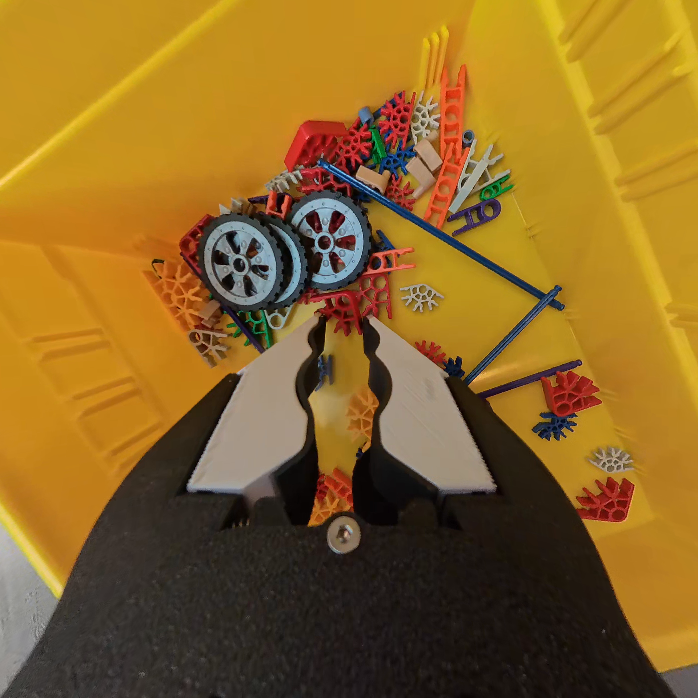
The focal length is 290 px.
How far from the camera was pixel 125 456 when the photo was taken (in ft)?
0.36

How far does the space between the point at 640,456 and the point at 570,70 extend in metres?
0.17

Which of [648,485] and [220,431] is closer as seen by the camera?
[220,431]

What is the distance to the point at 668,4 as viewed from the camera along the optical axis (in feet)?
0.22

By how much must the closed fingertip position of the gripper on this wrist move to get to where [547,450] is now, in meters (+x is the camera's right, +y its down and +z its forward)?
(0.110, 0.071, 0.010)

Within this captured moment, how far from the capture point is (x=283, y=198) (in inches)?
5.77

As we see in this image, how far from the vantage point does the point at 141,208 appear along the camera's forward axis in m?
0.12

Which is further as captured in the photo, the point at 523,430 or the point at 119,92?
the point at 523,430

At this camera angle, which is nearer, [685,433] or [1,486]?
[1,486]

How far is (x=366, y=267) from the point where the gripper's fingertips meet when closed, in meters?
0.03

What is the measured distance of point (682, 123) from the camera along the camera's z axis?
0.07 metres

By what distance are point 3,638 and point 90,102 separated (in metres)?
2.51

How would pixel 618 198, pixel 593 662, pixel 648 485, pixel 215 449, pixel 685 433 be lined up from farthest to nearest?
pixel 648 485 > pixel 685 433 > pixel 618 198 > pixel 215 449 > pixel 593 662

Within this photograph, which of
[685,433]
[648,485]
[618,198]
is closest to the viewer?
[618,198]

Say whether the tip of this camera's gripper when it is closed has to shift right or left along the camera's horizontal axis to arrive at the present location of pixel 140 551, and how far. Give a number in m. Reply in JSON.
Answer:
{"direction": "left", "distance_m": 0.038}

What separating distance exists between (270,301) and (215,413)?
72 mm

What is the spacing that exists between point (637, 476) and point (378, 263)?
0.594 ft

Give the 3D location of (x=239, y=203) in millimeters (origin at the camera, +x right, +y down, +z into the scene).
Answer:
(-53, -70, 141)

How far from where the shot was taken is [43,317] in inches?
4.19

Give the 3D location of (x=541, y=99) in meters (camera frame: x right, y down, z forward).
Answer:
(0.069, -0.089, 0.104)

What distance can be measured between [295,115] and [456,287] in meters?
0.10

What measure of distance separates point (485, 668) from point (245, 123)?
0.510 feet

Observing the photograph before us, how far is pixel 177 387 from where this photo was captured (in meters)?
0.14

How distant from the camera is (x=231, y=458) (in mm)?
69

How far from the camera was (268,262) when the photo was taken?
0.441ft

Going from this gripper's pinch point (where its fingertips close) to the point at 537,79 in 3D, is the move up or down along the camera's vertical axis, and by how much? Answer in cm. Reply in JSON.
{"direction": "up", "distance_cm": 8.0}

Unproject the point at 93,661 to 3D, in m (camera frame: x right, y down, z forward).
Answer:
(-0.034, 0.041, 0.039)
